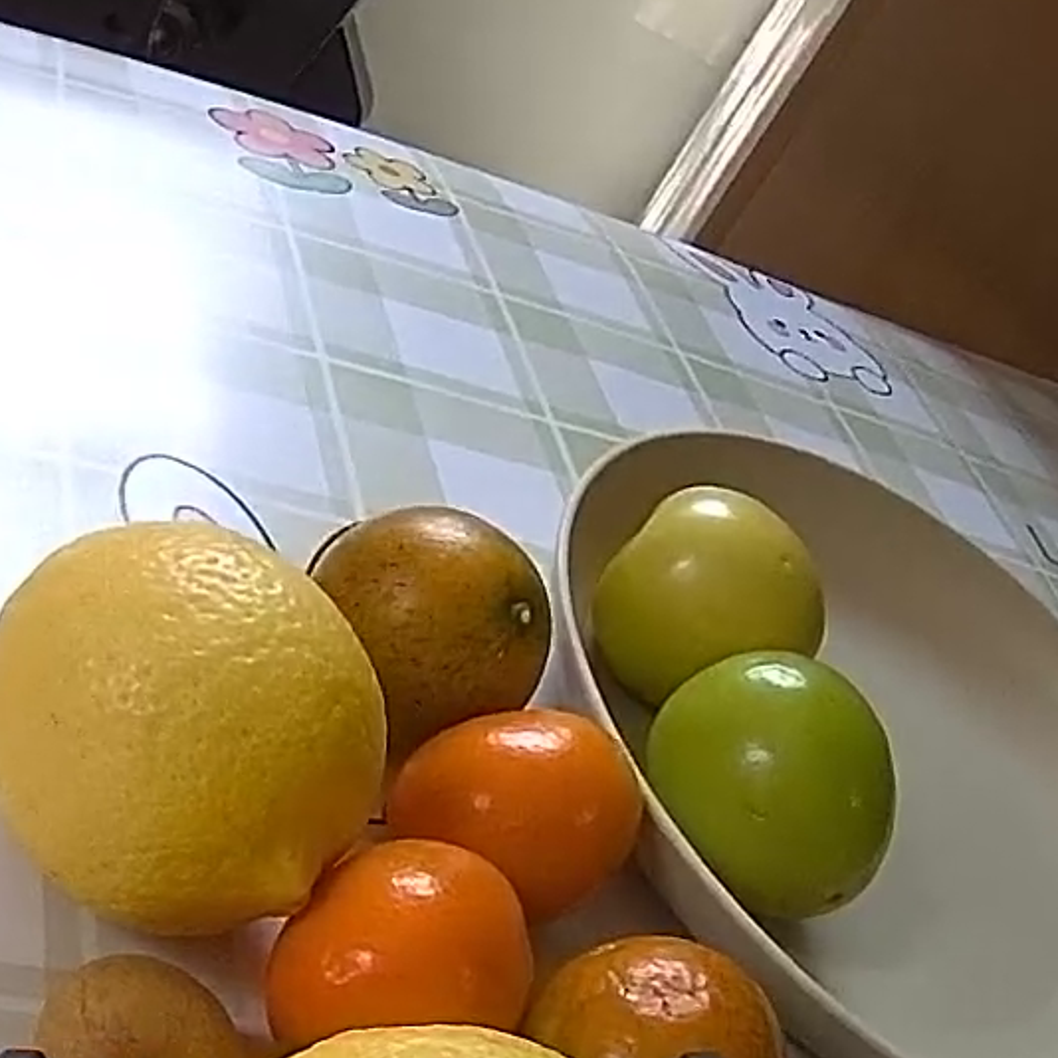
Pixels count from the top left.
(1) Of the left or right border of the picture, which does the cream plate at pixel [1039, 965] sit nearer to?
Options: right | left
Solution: right
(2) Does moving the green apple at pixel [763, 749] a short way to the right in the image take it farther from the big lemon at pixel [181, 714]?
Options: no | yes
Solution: yes
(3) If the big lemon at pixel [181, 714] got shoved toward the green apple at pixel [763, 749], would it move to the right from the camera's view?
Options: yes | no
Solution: yes
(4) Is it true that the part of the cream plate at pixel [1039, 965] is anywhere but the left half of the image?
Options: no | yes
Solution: yes
